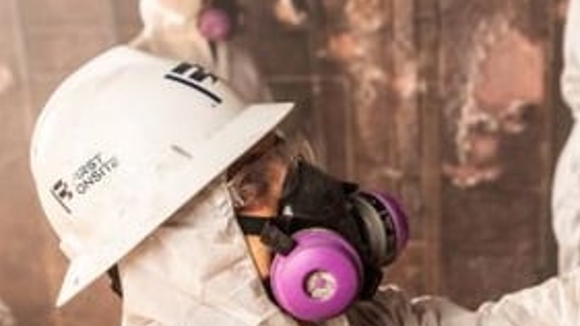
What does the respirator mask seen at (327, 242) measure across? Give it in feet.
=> approximately 0.5 feet
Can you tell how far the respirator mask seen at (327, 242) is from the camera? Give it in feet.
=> approximately 4.6 feet
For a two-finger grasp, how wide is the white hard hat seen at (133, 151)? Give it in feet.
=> approximately 0.8 feet
